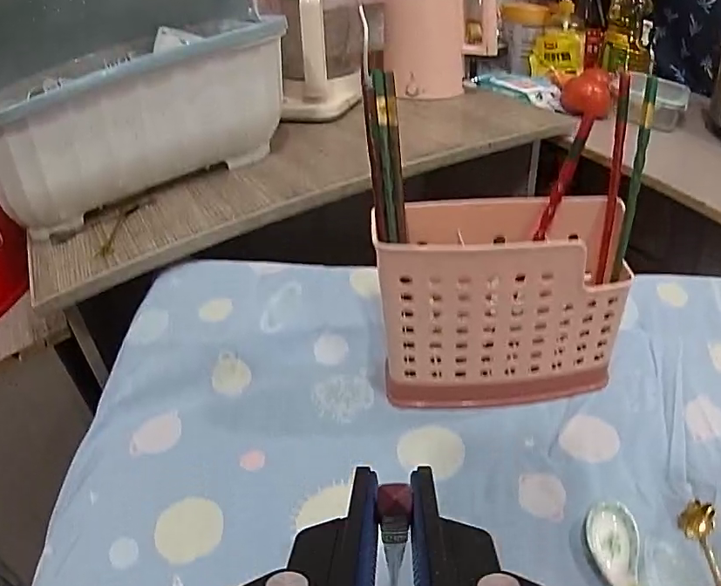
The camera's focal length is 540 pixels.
Along the camera's viewing axis, the point at (225, 398) is 0.429 metres out.
The point at (483, 298) sits 0.353 metres from the camera.
The point at (53, 364) has a depth from the camera of 0.571 metres.
Of the point at (404, 260) and the point at (221, 303), the one farther from the camera is the point at (221, 303).
